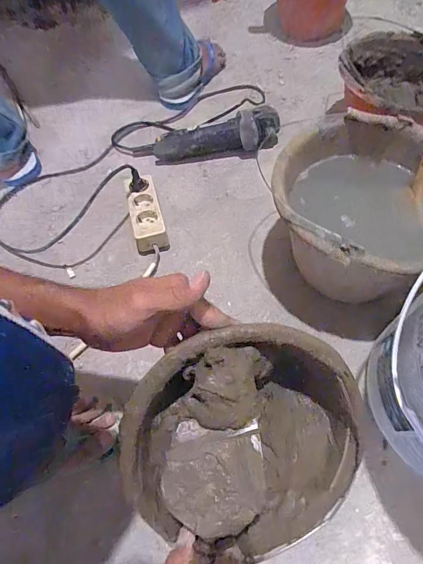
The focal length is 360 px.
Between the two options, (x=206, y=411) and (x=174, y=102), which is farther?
(x=174, y=102)

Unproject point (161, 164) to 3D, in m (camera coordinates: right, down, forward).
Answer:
(-0.105, -0.255, 0.779)

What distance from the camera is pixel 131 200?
0.70 meters

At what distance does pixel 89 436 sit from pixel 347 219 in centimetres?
48.9

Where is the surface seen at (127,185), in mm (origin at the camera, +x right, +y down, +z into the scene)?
(-159, -189, 706)

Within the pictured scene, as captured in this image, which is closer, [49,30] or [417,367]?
[417,367]

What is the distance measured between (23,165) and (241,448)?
0.72 m

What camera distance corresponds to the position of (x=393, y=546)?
46.1cm

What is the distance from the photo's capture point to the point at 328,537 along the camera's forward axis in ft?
1.55

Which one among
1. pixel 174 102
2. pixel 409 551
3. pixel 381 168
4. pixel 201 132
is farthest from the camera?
pixel 174 102

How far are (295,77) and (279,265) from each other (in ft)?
1.84

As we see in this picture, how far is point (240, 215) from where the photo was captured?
703 millimetres

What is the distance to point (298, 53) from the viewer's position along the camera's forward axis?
0.92 meters

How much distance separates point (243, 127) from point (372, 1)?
78.1 centimetres

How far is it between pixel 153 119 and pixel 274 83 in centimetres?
32.3

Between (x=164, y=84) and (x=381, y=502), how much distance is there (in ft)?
3.04

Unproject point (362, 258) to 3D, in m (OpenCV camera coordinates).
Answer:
(0.182, -0.029, 0.414)

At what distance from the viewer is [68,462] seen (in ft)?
1.75

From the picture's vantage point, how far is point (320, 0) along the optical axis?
85.3cm

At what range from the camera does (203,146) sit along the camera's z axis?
73.5 centimetres

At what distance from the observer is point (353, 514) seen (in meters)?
0.48

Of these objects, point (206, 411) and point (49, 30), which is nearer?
point (206, 411)

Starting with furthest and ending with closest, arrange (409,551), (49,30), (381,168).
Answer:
(49,30) > (381,168) > (409,551)
